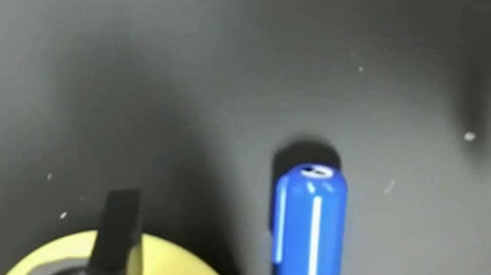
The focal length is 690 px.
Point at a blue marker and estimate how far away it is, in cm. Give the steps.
Pixel: (309, 189)
Endpoints: (276, 268), (340, 271)
Size in pixels = √((340 − 276)² + (271 − 268)²) = 64 px
True size ≈ 1.9 cm
Distance from the camera = focal length × true size / size in pixels = 690 × 1.9 / 64 = 20.5 cm
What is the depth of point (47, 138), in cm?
21.0
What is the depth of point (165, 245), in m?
0.213
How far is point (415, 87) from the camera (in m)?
0.197
